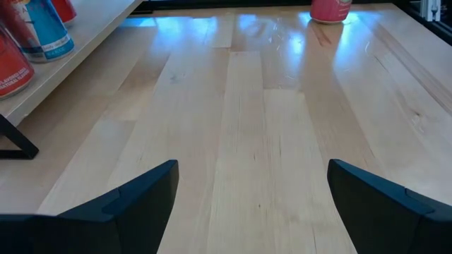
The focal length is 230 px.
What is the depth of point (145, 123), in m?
0.25
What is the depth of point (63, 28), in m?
0.26
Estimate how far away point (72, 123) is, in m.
0.25
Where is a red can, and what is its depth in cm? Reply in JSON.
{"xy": [330, 10], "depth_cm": 38.4}
